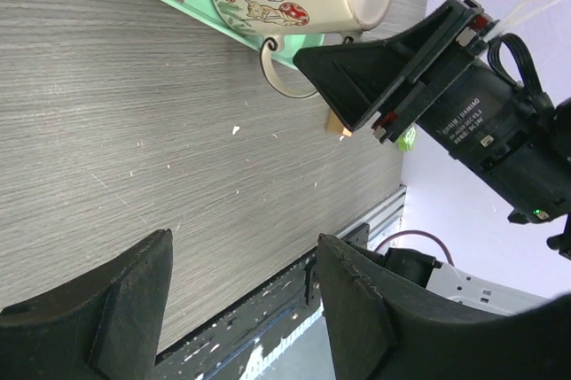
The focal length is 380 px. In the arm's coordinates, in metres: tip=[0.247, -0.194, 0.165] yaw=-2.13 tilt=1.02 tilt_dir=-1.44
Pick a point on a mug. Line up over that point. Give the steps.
Mug: pixel (272, 6)
Spot straight below the gripper: (57, 175)
Error right in the picture ≈ 0.135 m
Error up in the picture ≈ 0.106 m
Picture right, in the arm's axes = (cos(yaw), sin(yaw)) = (cos(-2.13), sin(-2.13)) = (-0.531, -0.848)
Picture up, in the arm's axes = (-sin(yaw), cos(yaw)) = (0.848, -0.531)
Move = error right · picture right + error up · picture up = 0.135 · (-0.531, -0.848) + 0.106 · (0.848, -0.531) = (0.018, -0.171) m
Target = tip + move = (0.247, -0.194) + (0.018, -0.171) = (0.265, -0.365) m
Distance to move = √(0.018² + (-0.171)²) = 0.172 m
Lined up before moving (within 0.02 m)? 0.172 ≥ 0.02, so no
